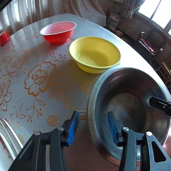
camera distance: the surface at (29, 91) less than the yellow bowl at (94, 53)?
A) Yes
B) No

A)

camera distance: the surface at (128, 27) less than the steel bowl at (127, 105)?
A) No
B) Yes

A)

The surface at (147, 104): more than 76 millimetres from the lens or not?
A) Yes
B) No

A)

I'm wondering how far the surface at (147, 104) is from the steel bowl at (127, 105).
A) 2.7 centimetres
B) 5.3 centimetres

B)

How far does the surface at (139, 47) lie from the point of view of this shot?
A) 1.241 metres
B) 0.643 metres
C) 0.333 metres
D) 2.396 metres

A)

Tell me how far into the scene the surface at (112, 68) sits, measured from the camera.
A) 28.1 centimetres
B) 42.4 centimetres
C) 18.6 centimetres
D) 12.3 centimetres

D)

